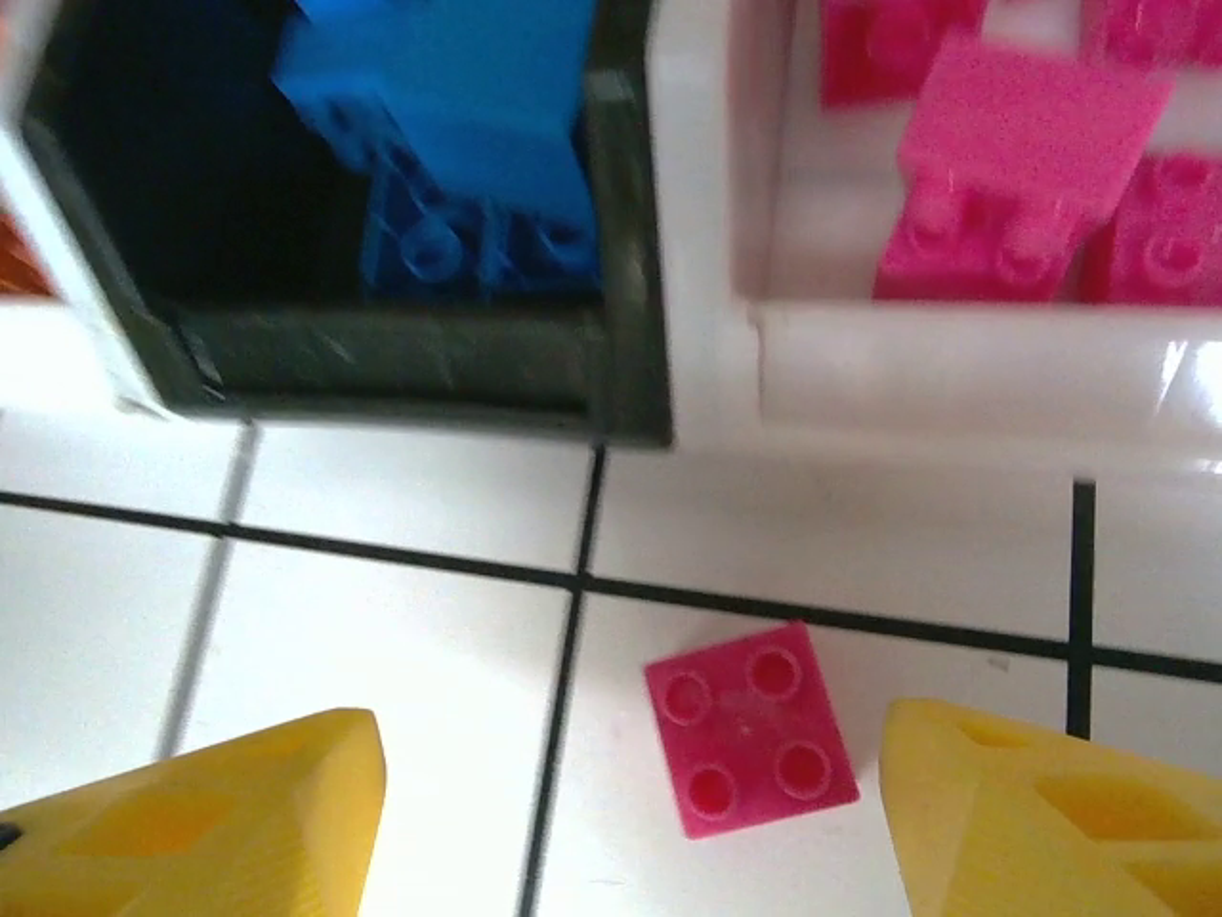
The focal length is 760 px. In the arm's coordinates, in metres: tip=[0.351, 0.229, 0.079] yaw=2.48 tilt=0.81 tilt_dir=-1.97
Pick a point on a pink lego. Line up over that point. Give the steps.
Pink lego: at (753, 746)
Spot straight below the gripper: (693, 732)
Error right in the picture ≈ 0.011 m
Error up in the picture ≈ -0.003 m
Picture right, in the arm's axes = (cos(yaw), sin(yaw)) = (cos(2.48), sin(2.48)) = (-0.789, 0.614)
Picture up, in the arm's axes = (-sin(yaw), cos(yaw)) = (-0.614, -0.789)
Move = error right · picture right + error up · picture up = 0.011 · (-0.789, 0.614) + (-0.003) · (-0.614, -0.789) = (-0.007, 0.009) m
New position = tip + move = (0.351, 0.229) + (-0.007, 0.009) = (0.344, 0.238) m
Distance to move = √((-0.007)² + 0.009²) = 0.011 m
Lined up before moving (within 0.02 m)? 0.011 < 0.02, so yes
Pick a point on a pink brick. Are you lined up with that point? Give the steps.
Pink brick: at (881, 42)
Spot straight below the gripper: (693, 732)
Error right in the picture ≈ 0.048 m
Error up in the picture ≈ 0.135 m
Picture right, in the arm's axes = (cos(yaw), sin(yaw)) = (cos(2.48), sin(2.48)) = (-0.789, 0.614)
Picture up, in the arm's axes = (-sin(yaw), cos(yaw)) = (-0.614, -0.789)
Move = error right · picture right + error up · picture up = 0.048 · (-0.789, 0.614) + 0.135 · (-0.614, -0.789) = (-0.121, -0.077) m
New position = tip + move = (0.351, 0.229) + (-0.121, -0.077) = (0.230, 0.152) m
Distance to move = √((-0.121)² + (-0.077)²) = 0.143 m
Lined up (within 0.02 m)? 0.143 ≥ 0.02, so no
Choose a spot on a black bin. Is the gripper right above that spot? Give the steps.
Black bin: at (214, 214)
Spot straight below the gripper: (693, 732)
Error right in the picture ≈ -0.104 m
Error up in the picture ≈ 0.116 m
Picture right, in the arm's axes = (cos(yaw), sin(yaw)) = (cos(2.48), sin(2.48)) = (-0.789, 0.614)
Picture up, in the arm's axes = (-sin(yaw), cos(yaw)) = (-0.614, -0.789)
Move = error right · picture right + error up · picture up = -0.104 · (-0.789, 0.614) + 0.116 · (-0.614, -0.789) = (0.011, -0.155) m
New position = tip + move = (0.351, 0.229) + (0.011, -0.155) = (0.362, 0.074) m
Distance to move = √(0.011² + (-0.155)²) = 0.155 m
Lined up (within 0.02 m)? 0.155 ≥ 0.02, so no
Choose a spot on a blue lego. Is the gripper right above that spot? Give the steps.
Blue lego: at (434, 243)
Spot straight below the gripper: (693, 732)
Error right in the picture ≈ -0.054 m
Error up in the picture ≈ 0.106 m
Picture right, in the arm's axes = (cos(yaw), sin(yaw)) = (cos(2.48), sin(2.48)) = (-0.789, 0.614)
Picture up, in the arm's axes = (-sin(yaw), cos(yaw)) = (-0.614, -0.789)
Move = error right · picture right + error up · picture up = -0.054 · (-0.789, 0.614) + 0.106 · (-0.614, -0.789) = (-0.022, -0.117) m
New position = tip + move = (0.351, 0.229) + (-0.022, -0.117) = (0.329, 0.112) m
Distance to move = √((-0.022)² + (-0.117)²) = 0.119 m
Lined up (within 0.02 m)? 0.119 ≥ 0.02, so no
